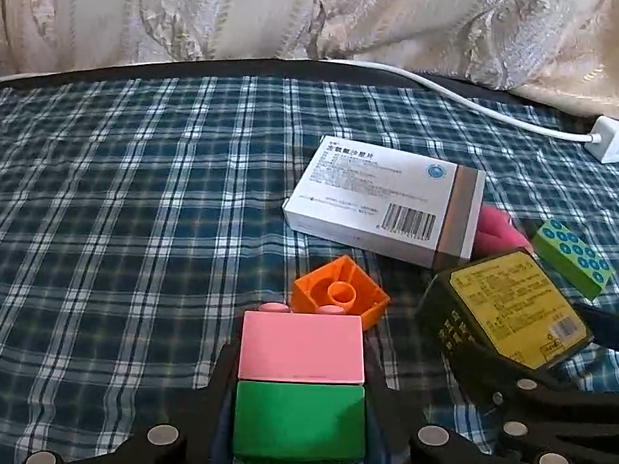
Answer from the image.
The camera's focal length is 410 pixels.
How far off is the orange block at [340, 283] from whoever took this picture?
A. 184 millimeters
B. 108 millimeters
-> A.
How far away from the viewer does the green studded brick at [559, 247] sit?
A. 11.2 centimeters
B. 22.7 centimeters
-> B.
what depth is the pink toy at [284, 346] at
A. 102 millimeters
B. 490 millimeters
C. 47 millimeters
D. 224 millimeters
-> A.
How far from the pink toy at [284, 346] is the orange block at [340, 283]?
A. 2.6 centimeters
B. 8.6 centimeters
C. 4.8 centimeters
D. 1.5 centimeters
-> B.
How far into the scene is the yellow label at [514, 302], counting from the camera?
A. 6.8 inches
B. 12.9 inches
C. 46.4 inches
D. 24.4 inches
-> A.
